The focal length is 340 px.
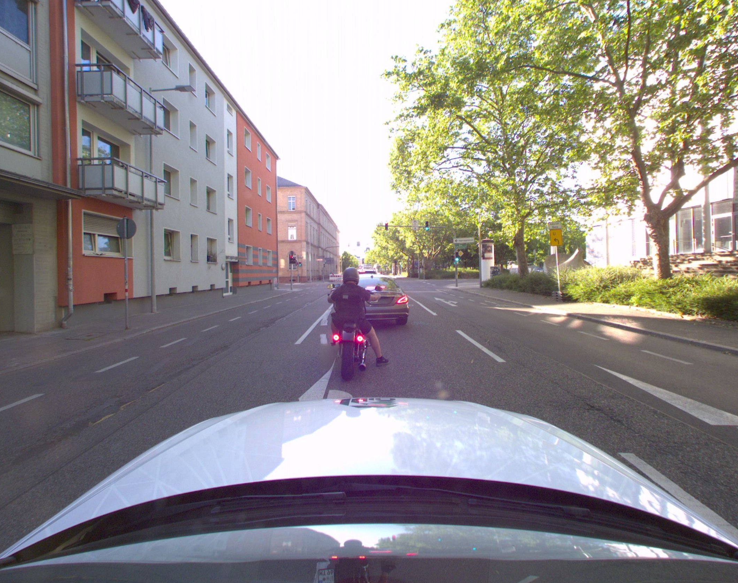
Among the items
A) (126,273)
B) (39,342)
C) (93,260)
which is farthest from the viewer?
(126,273)

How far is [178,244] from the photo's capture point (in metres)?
15.1

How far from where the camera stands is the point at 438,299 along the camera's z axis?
1799 cm

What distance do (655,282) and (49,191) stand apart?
1747cm

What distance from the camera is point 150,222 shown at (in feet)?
42.3

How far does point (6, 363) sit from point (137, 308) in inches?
264

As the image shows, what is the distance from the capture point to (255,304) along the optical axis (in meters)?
17.4

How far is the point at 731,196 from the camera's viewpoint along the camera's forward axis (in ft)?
23.9

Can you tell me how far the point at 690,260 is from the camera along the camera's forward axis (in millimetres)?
18028

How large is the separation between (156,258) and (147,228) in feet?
4.16

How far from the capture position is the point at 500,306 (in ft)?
47.0

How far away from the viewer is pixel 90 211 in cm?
1012

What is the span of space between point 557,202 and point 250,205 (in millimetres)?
20418

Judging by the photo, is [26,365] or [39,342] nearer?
[26,365]

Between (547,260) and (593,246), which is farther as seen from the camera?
(593,246)

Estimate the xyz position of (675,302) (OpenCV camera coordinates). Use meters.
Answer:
(8.79, 0.30, 9.97)

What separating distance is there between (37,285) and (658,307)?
17.6 m

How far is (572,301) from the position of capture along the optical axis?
14618 millimetres

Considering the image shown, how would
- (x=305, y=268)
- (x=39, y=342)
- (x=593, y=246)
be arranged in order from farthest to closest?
(x=305, y=268)
(x=593, y=246)
(x=39, y=342)

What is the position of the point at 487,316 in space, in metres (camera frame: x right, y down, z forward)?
(3.86, 0.78, 11.21)

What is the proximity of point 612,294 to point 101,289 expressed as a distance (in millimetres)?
17412

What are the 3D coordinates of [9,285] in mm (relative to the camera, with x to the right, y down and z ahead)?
(-9625, -181, 8907)

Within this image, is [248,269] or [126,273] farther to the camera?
[248,269]
